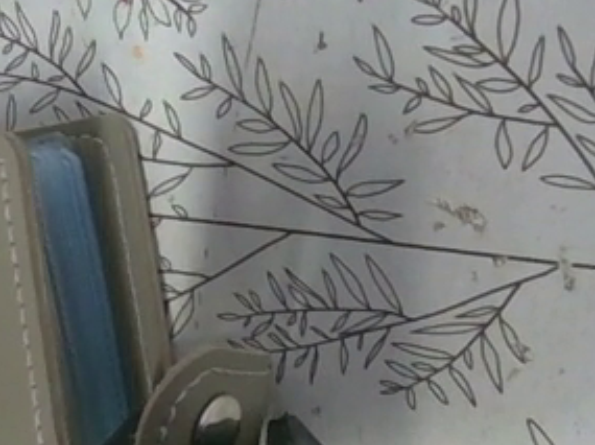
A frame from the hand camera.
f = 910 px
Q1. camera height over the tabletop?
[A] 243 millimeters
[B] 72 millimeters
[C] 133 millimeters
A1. [C]

